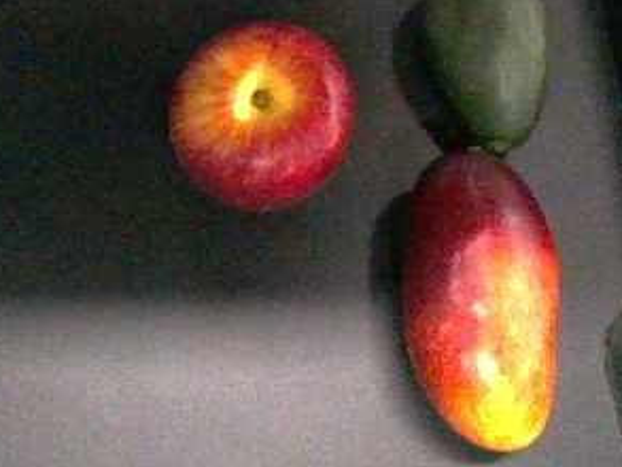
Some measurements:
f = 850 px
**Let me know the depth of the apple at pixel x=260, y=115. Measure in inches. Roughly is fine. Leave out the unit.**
14

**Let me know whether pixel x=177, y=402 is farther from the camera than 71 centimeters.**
No.

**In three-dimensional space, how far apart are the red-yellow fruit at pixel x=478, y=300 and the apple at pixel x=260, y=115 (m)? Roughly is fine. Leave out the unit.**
0.11

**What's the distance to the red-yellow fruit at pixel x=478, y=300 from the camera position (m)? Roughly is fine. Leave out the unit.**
0.35

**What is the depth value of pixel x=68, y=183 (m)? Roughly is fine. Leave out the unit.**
0.39

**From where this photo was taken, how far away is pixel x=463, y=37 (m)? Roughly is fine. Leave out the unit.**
0.40

